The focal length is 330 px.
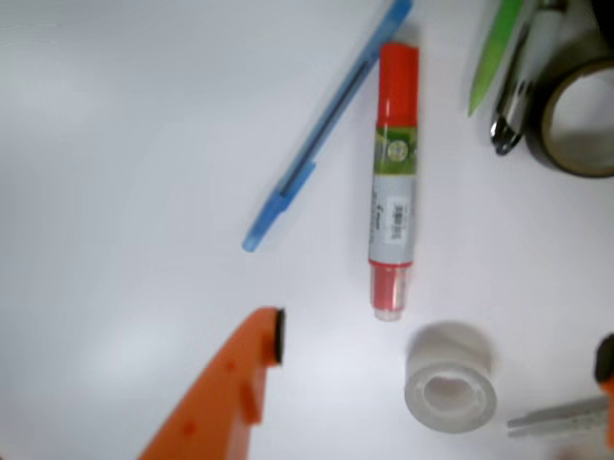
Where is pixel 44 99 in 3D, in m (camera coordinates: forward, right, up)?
(0.204, -0.172, 0.086)

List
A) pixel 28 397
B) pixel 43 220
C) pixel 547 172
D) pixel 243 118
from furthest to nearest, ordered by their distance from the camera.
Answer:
1. pixel 28 397
2. pixel 43 220
3. pixel 243 118
4. pixel 547 172

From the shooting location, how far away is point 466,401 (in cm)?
17.3

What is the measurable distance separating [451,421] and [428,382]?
0.068 ft

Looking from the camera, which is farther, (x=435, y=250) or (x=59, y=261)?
(x=59, y=261)

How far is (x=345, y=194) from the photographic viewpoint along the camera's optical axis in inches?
6.86

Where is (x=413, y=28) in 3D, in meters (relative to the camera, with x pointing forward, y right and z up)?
(0.148, 0.043, 0.094)

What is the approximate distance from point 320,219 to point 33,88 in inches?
7.95

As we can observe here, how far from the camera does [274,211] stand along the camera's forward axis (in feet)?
0.586

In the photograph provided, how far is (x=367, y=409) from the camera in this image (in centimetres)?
20.4

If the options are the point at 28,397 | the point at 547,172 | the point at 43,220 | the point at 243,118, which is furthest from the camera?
the point at 28,397

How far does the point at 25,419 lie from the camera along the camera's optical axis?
0.967 feet

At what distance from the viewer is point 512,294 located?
0.165m

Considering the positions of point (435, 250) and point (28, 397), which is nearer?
point (435, 250)

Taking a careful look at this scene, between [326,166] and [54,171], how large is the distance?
0.184 meters

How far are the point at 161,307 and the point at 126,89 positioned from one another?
0.138 m

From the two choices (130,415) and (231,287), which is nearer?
(231,287)

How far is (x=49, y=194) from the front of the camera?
22.1 cm

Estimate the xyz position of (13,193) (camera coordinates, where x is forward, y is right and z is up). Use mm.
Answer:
(228, -214, 30)

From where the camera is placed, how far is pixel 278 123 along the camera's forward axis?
0.173m

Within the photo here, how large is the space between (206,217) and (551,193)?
7.09 inches

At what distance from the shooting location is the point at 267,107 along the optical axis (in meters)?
0.173

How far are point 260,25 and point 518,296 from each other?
0.187m
